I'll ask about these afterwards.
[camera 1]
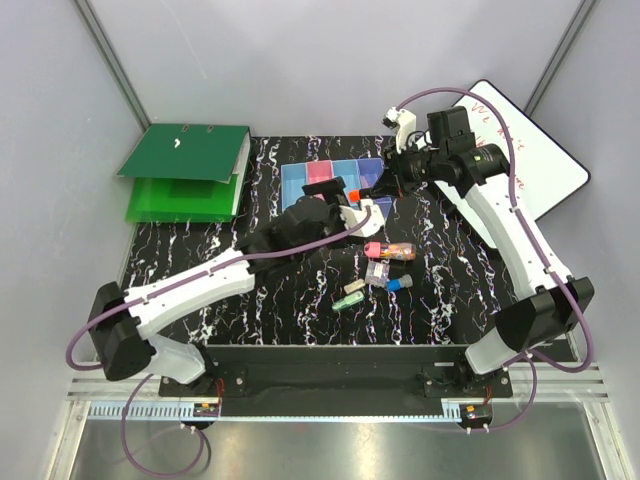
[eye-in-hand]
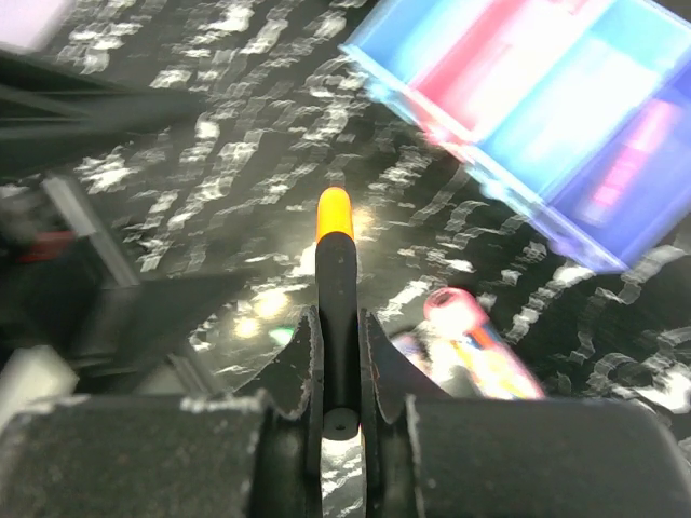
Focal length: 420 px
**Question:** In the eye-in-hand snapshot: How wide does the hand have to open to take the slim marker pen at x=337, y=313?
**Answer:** 1.3 centimeters

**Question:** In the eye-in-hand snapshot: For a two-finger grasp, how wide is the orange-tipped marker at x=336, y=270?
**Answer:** 1.3 centimeters

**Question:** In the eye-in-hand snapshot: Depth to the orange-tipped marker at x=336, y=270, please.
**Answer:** 15.2 centimeters

